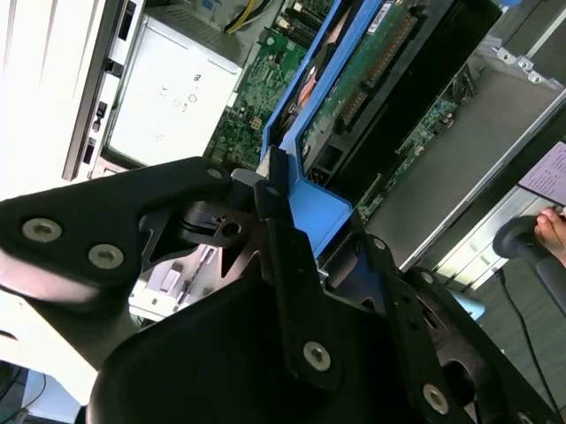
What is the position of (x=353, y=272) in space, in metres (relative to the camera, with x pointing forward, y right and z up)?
(0.122, 0.025, -0.022)

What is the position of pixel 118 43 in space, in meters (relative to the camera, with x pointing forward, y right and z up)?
(0.252, -0.119, 0.121)

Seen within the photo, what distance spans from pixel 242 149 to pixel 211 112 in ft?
0.547

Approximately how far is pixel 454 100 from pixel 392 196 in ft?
0.469

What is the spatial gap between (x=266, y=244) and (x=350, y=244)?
0.051 m

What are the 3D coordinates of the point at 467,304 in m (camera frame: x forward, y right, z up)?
(0.600, 0.320, -0.163)

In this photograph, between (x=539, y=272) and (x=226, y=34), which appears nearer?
(x=226, y=34)

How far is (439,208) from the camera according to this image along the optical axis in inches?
14.37

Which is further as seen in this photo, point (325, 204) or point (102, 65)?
point (102, 65)

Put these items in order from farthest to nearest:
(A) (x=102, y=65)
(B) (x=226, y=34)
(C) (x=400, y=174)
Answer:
(C) (x=400, y=174), (B) (x=226, y=34), (A) (x=102, y=65)

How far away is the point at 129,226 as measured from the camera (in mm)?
75

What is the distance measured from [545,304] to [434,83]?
90.05 inches

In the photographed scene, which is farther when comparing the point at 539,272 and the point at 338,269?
the point at 539,272

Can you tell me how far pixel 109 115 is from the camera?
28.1cm

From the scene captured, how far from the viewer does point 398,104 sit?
4.64 inches

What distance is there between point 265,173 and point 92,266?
0.080m

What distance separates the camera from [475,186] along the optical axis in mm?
321

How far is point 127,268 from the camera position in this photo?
67mm

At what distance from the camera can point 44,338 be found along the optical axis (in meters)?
0.064

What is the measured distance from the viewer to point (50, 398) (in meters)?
1.845

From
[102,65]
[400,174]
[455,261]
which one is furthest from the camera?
[455,261]

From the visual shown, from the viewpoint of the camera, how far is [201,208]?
0.101 m

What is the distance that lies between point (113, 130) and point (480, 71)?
410 millimetres
